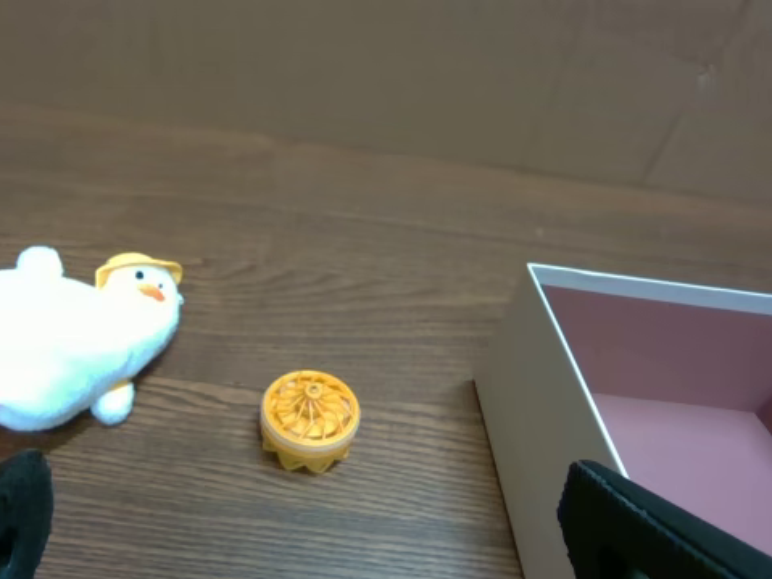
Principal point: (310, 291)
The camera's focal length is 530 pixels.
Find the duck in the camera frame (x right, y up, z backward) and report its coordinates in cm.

(-12.3, -2.4, -23.5)

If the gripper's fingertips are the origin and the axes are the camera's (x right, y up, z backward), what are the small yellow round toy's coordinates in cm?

(0.1, -2.4, -18.1)

